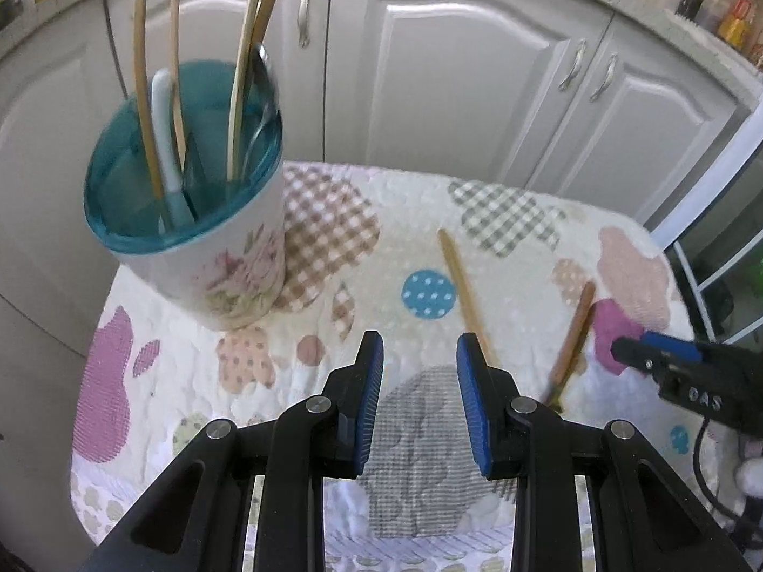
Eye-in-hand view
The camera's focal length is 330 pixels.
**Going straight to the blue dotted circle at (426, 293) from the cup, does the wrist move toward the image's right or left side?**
right

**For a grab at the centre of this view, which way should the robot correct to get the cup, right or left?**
left

